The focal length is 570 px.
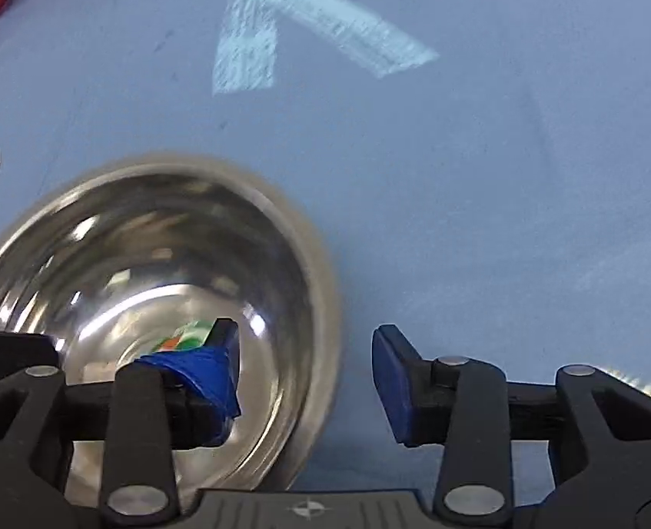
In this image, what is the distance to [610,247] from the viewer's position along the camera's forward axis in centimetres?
20.1

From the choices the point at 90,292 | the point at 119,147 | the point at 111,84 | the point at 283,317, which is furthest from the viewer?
the point at 111,84

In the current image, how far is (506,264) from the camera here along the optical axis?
0.207m

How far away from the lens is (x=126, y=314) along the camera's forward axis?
0.188 metres

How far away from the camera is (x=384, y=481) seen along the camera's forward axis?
17.7 cm

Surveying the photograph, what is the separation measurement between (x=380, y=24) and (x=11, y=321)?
0.236m

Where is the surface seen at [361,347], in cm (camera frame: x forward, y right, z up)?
(20.2, 1.3, -2.9)

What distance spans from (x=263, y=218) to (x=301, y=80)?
0.142 metres

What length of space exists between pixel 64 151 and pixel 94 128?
0.83 inches

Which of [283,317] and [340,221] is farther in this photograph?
[340,221]

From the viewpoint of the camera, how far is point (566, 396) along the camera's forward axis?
8.5 centimetres

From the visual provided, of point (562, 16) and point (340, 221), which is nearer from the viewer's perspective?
point (340, 221)

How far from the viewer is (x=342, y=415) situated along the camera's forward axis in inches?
7.22

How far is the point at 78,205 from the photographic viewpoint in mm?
179

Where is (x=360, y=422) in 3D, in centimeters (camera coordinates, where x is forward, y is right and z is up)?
(18.6, 1.2, -5.3)

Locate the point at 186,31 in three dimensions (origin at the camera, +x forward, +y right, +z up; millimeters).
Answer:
(326, -86, 142)

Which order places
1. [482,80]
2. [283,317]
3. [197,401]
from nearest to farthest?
[197,401], [283,317], [482,80]

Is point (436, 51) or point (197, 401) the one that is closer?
point (197, 401)

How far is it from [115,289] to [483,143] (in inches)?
6.35

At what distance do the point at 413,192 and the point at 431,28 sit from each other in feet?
0.363

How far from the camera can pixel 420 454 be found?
0.589 ft

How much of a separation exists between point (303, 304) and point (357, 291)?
66 mm

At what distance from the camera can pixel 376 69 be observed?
0.274 meters
